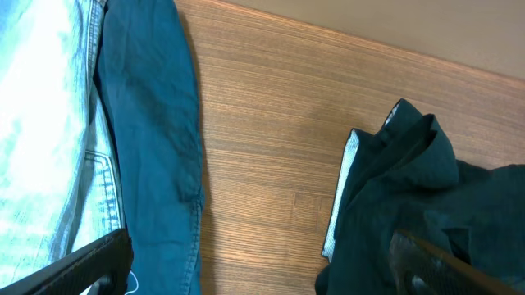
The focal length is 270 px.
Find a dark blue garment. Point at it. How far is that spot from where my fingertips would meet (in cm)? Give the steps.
Where the fingertips would meet: pixel (260, 242), depth: about 9.5 cm
Dark blue garment: pixel (148, 89), depth: about 32.3 cm
Ahead = object depth - fingertip depth = 32.3 - 9.5 = 22.8 cm
Right of the fingertips: about -13.8 cm
Down from the fingertips: about -10.5 cm
Straight-line distance = sqrt(ahead^2 + right^2 + down^2) = sqrt(22.8^2 + (-13.8)^2 + (-10.5)^2) = 28.6 cm
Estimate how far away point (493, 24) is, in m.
0.384
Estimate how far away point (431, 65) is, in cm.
46.4
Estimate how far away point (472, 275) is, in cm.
6.2
